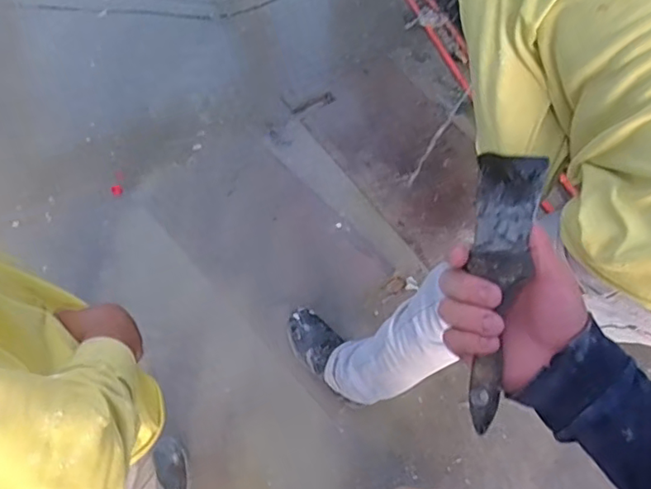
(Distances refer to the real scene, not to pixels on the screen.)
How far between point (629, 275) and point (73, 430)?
53.1 cm

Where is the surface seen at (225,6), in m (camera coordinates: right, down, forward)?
(-0.339, -0.805, 1.909)

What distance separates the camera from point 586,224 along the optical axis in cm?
60.8

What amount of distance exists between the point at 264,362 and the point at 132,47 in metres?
1.137

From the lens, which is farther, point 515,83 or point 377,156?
point 377,156

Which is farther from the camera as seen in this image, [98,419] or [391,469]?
[391,469]

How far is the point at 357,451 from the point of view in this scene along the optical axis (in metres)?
1.319

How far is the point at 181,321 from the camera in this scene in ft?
4.627

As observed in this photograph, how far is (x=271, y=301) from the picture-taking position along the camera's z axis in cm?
144.8

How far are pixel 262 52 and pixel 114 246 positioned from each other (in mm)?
812

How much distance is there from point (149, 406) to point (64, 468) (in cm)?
31.5

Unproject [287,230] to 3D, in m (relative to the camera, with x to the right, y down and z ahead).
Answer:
(-0.104, -0.040, 1.563)

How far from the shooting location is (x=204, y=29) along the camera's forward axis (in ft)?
6.187

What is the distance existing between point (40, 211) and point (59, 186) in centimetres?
9.2

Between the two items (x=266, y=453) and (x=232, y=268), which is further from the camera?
(x=232, y=268)

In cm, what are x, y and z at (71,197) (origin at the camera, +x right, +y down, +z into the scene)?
(-70.9, -13.3, 157.6)

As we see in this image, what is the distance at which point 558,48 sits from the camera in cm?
61.2

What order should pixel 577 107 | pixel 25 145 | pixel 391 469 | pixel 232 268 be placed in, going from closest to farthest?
pixel 577 107, pixel 391 469, pixel 232 268, pixel 25 145

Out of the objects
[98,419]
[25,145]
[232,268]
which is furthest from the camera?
[25,145]

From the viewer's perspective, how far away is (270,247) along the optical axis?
1531 mm

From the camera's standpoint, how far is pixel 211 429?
132.1 centimetres

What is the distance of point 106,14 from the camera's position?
189.2cm

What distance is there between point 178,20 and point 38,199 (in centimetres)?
77.4
